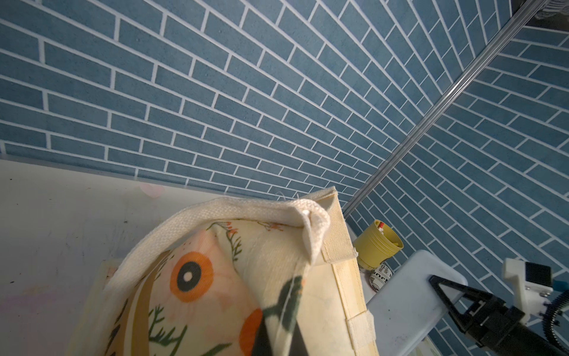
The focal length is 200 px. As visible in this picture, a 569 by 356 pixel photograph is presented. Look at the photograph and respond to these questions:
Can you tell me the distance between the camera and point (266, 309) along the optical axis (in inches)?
2.89

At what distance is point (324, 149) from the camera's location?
701 millimetres

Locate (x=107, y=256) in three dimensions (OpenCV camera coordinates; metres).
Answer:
(-0.291, 0.104, 0.338)

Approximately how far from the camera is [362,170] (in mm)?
867

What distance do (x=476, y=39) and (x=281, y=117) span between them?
67.1 cm

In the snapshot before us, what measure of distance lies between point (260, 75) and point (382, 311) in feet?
1.755

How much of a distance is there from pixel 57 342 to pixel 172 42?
46.4 centimetres

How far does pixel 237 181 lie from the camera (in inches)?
25.64

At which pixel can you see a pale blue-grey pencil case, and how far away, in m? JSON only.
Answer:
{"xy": [406, 308], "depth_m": 0.360}

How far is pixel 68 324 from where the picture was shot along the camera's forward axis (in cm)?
26.1

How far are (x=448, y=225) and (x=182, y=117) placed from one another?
0.903 metres

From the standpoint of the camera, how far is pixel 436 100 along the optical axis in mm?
748

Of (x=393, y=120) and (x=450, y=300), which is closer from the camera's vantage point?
(x=450, y=300)

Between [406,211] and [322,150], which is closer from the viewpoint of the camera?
[322,150]

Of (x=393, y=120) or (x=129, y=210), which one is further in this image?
(x=393, y=120)

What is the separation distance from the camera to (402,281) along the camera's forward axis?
1.247 ft

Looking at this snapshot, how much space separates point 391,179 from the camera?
34.38 inches

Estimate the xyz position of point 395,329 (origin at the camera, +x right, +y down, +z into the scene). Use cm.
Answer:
(21.2, 23.2, 35.7)
